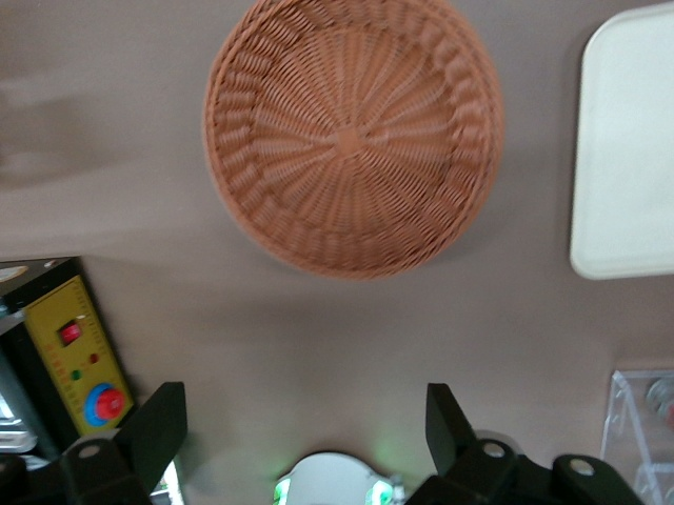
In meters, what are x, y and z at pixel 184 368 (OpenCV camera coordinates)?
(-0.236, 0.169, 0.618)

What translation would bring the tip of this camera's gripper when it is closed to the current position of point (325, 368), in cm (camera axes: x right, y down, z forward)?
(-0.8, 10.6, 41.9)

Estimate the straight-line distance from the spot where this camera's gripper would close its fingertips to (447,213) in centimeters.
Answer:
31.0

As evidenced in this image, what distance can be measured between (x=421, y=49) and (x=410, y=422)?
1.611 feet

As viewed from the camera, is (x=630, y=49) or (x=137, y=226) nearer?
(x=630, y=49)

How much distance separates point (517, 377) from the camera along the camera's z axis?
0.544m

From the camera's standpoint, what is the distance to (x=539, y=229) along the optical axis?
0.460m

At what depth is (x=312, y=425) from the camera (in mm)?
631

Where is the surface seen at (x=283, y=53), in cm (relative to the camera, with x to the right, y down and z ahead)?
(-5.6, -20.5, 40.7)

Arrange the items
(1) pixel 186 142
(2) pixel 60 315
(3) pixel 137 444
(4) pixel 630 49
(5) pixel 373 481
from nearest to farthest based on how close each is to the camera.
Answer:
1. (3) pixel 137 444
2. (4) pixel 630 49
3. (1) pixel 186 142
4. (2) pixel 60 315
5. (5) pixel 373 481

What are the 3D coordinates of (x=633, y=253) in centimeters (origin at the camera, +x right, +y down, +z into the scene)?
(32.9, -0.6, 45.5)

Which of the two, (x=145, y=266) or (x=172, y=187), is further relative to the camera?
(x=145, y=266)

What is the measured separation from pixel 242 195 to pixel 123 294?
10.47 inches

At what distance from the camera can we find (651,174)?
420mm

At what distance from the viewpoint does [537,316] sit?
50.5 cm

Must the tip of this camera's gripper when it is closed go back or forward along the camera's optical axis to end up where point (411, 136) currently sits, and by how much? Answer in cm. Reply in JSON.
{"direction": "forward", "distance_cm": 26.0}

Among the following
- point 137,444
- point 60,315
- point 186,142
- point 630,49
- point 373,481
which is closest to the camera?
point 137,444

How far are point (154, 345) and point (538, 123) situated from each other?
583 mm

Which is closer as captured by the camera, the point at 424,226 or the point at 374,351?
the point at 424,226

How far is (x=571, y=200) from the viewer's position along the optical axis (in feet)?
1.453

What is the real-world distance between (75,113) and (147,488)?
0.504m

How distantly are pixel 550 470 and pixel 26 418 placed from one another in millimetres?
627

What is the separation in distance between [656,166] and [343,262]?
0.338 m

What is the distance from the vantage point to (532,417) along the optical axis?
1.860 ft

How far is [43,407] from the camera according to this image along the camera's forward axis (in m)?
0.500

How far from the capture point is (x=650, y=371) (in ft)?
1.681

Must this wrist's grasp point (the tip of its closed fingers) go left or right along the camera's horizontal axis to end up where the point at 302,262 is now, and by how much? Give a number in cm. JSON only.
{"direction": "left", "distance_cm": 2.9}
